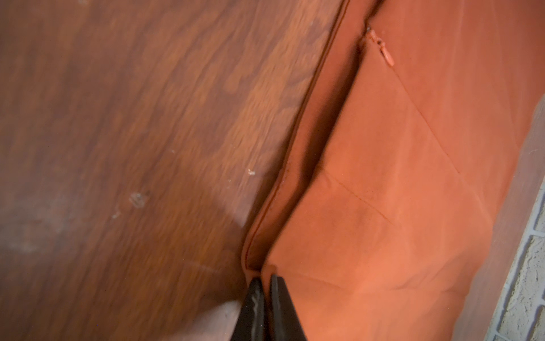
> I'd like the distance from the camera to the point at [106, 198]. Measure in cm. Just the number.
6
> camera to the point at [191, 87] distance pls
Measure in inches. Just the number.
3
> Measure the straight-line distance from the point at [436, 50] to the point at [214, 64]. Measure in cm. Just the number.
16
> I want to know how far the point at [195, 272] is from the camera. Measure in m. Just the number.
0.08
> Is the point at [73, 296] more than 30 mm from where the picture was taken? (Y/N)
Y.
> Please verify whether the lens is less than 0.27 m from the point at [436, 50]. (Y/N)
Y.
